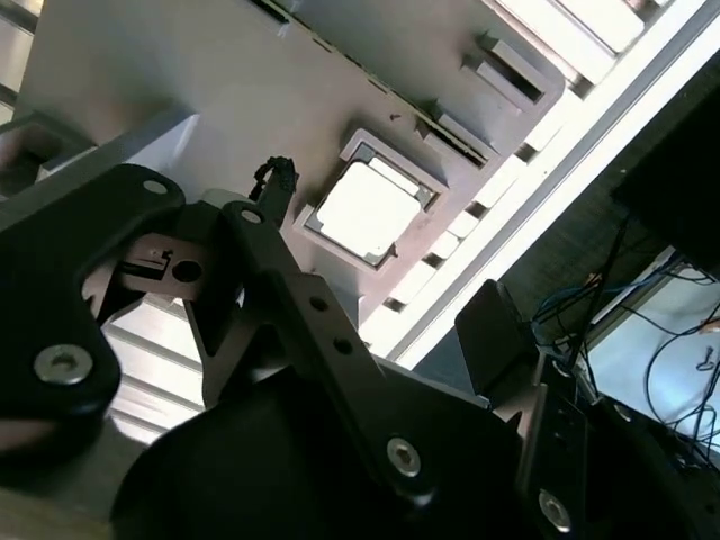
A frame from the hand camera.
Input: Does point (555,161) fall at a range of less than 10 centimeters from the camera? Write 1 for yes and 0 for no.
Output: 0
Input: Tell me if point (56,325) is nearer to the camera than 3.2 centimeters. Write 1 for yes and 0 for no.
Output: 0
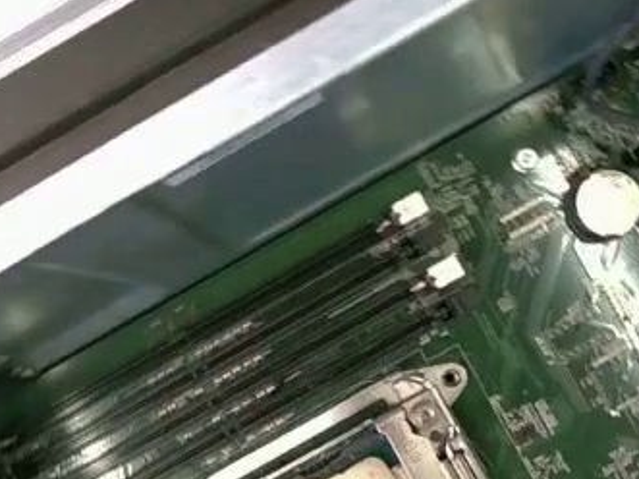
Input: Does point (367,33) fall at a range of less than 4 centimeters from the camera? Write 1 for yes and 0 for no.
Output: 0
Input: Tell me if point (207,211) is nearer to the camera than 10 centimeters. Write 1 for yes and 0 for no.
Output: 0
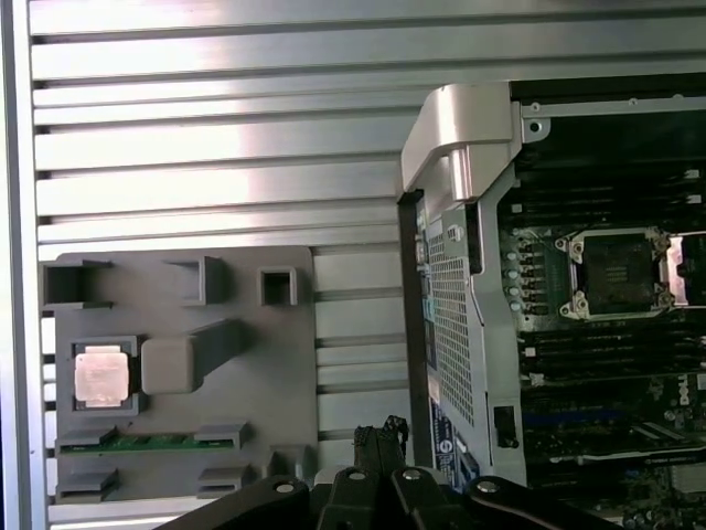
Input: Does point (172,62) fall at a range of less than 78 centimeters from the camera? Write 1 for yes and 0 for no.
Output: 1
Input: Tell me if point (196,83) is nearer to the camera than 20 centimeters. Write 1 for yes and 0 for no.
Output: 0
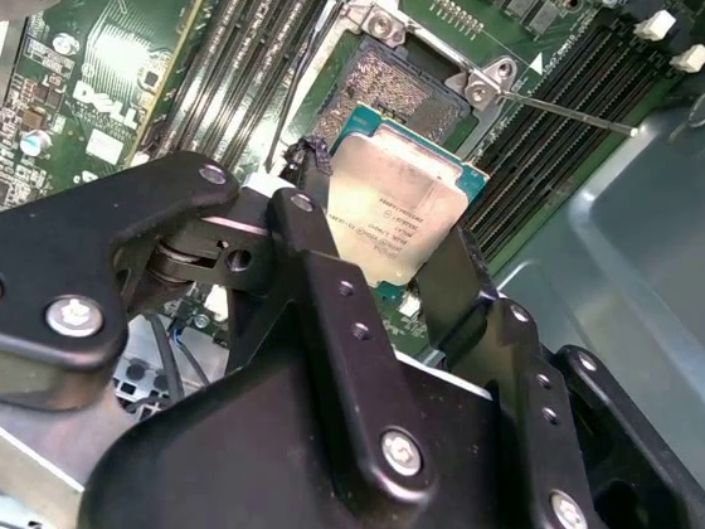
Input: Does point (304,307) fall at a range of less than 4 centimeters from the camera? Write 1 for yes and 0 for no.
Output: 0
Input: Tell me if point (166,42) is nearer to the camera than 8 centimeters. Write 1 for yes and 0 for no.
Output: 0
